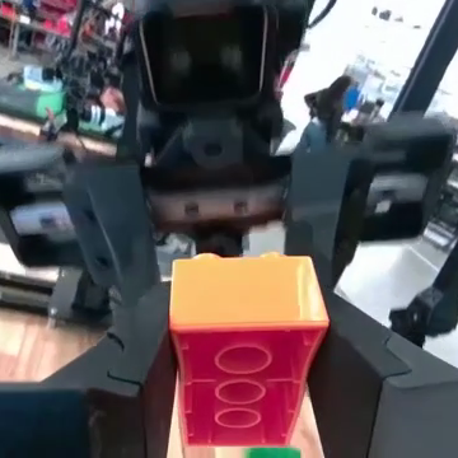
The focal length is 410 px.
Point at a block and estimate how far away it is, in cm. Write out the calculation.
Location: (247, 305)
Opposite edges: (176, 350), (316, 350)
Size in the image = 316 - 176 = 140 px
True size ≈ 2.9 cm
Distance from the camera = focal length × true size / size in the image = 410 × 2.9 / 140 = 8.5 cm
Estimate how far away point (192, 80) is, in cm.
15.7
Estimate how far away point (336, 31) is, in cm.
465.8
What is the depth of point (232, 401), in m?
0.095
